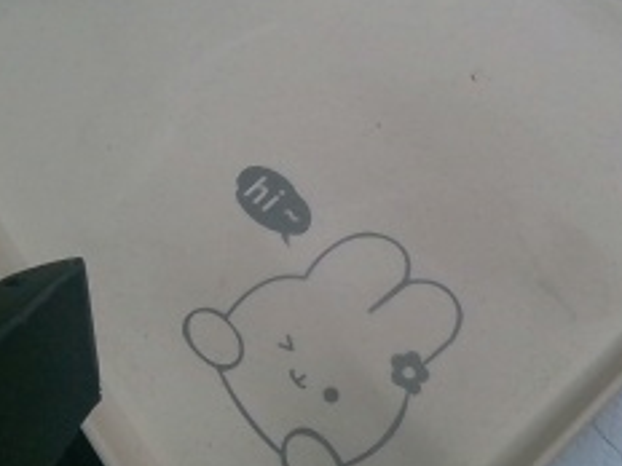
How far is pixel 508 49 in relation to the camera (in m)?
0.230

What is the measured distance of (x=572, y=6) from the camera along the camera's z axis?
24.0 centimetres

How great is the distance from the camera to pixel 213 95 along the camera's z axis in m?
0.223

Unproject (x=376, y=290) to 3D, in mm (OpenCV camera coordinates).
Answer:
(21, 18, 182)

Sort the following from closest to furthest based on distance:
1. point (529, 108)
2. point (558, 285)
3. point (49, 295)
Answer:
point (49, 295) → point (558, 285) → point (529, 108)

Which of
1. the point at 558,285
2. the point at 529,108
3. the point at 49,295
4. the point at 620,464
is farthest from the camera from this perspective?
the point at 529,108

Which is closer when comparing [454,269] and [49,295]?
[49,295]

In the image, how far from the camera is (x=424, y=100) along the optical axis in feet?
0.717

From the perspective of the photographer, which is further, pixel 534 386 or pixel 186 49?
pixel 186 49

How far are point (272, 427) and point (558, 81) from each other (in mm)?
165

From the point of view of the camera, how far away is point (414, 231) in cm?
19.2

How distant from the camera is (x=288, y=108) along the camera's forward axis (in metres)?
0.218

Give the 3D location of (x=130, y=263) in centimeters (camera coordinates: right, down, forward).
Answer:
(-5.8, 1.0, 18.9)

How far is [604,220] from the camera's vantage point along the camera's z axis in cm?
19.2

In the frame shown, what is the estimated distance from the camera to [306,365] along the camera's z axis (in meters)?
0.171

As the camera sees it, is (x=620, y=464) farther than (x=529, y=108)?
No

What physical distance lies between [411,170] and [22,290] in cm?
14.8

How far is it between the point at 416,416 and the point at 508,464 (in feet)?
0.089

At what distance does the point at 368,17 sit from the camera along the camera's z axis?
24.1 cm

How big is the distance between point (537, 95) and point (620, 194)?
0.049 meters

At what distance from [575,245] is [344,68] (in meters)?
0.108

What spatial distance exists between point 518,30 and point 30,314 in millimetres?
221

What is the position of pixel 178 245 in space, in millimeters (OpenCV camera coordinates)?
(-43, 4, 192)
